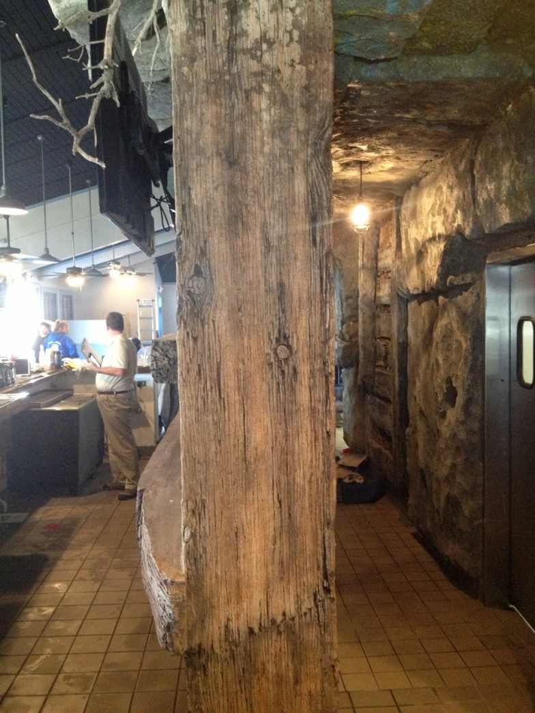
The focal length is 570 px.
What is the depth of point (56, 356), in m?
7.81
